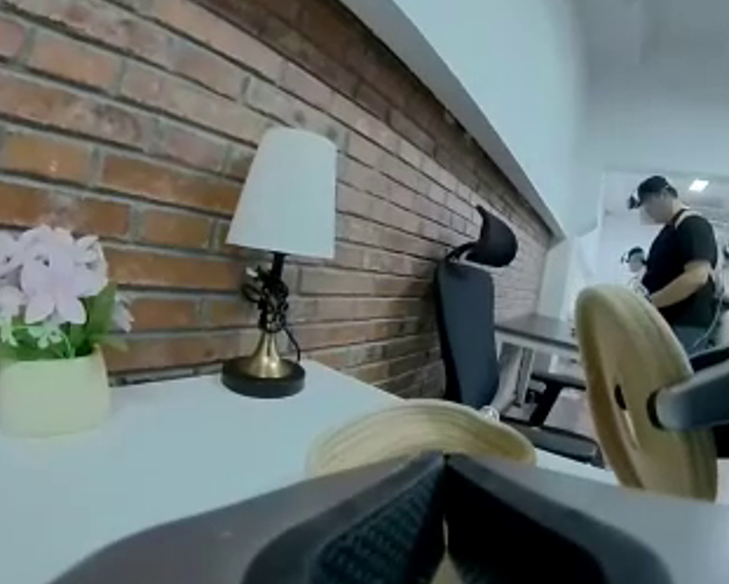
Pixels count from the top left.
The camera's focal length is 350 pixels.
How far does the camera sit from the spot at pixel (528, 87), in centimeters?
Its depth is about 118.8 centimeters.
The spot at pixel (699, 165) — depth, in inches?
Looks like 76.6 inches.
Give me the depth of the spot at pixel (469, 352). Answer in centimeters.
Its depth is about 105.1 centimeters.
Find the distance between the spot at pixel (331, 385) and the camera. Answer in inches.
Roughly 23.9 inches.
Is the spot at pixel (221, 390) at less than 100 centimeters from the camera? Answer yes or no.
yes
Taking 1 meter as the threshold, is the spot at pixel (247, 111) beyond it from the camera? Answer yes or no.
no
